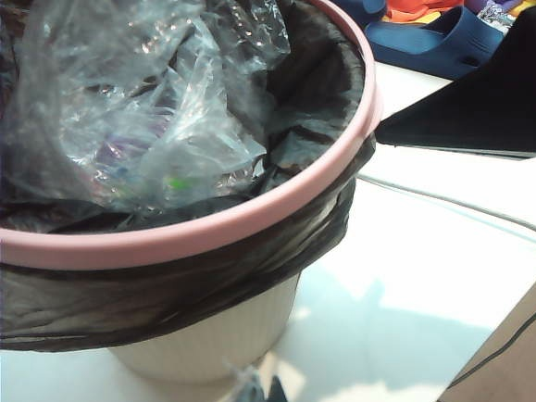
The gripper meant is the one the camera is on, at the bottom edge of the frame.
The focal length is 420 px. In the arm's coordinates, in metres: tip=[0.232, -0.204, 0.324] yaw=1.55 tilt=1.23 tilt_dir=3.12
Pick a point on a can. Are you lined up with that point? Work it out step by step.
Can: at (214, 334)
Going straight down, the gripper lands: below the image
Gap right in the image ≈ -0.050 m
Gap up in the image ≈ 0.097 m
Image right, in the arm's axes = (cos(yaw), sin(yaw)) = (cos(1.55), sin(1.55)) = (0.021, 1.000)
Image up, in the arm's axes = (-sin(yaw), cos(yaw)) = (-1.000, 0.021)
Move = gap right × image right + gap up × image up = -0.050 × (0.021, 1.000) + 0.097 × (-1.000, 0.021) = (-0.098, -0.048) m
Goal = tip + move = (0.232, -0.204) + (-0.098, -0.048) = (0.134, -0.252) m
Distance to move = √((-0.098)² + (-0.048)²) = 0.109 m
Lined up (within 0.02 m)? 0.109 ≥ 0.02, so no
